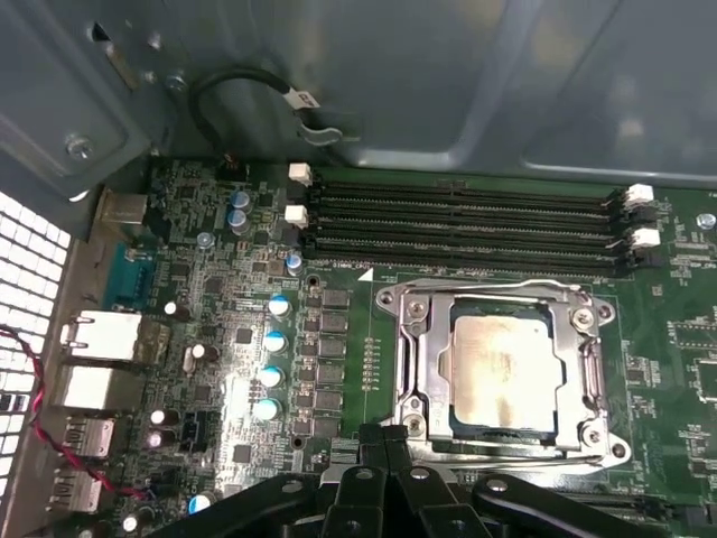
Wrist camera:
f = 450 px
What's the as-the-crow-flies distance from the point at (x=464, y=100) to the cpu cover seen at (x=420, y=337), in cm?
around 9.4 centimetres
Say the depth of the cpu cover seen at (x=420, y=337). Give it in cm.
around 18.1 centimetres
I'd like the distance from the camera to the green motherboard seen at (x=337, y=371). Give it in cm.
around 17.6 centimetres
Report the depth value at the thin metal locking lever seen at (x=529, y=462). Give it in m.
around 0.170 metres
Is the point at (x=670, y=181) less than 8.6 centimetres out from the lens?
no
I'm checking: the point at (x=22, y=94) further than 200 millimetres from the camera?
no
